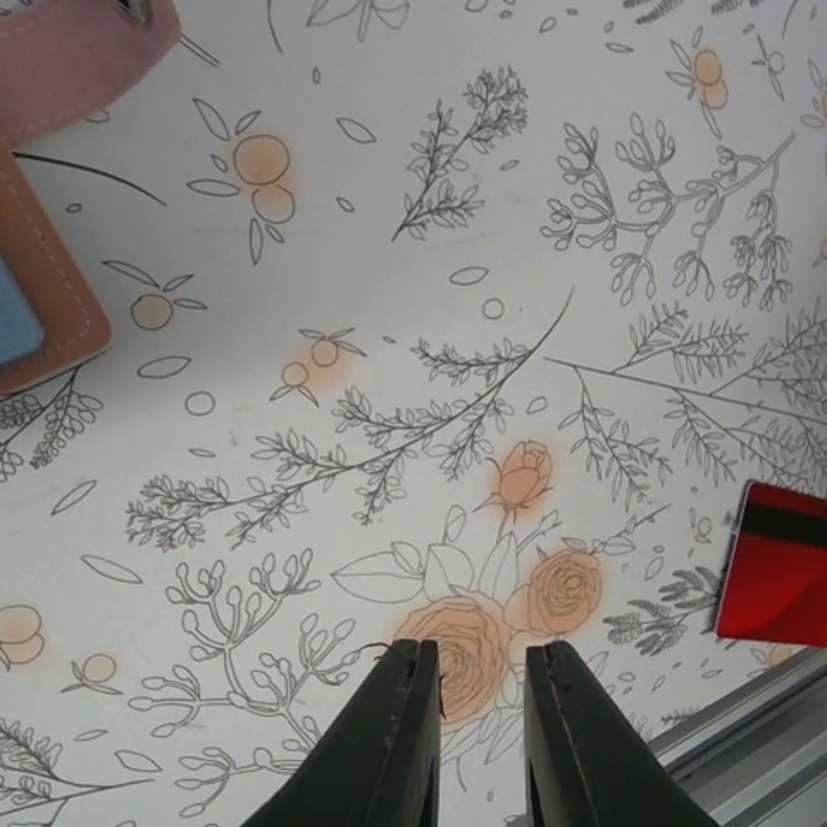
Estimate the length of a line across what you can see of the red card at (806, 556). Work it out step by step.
Actual size ≈ 5.2 cm
Edges: (790, 641), (818, 499)
Size in pixels = √((818 - 790)² + (641 - 499)²) = 145 px
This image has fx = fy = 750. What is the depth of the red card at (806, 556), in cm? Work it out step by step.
Distance from the camera = focal length × actual size / size in pixels = 750 × 5.2 / 145 = 26.9 cm
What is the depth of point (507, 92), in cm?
19.5
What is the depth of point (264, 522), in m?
0.181
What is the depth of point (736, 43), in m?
0.227
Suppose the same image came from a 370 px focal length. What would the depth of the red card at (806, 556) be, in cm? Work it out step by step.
Distance from the camera = focal length × actual size / size in pixels = 370 × 5.2 / 145 = 13.3 cm
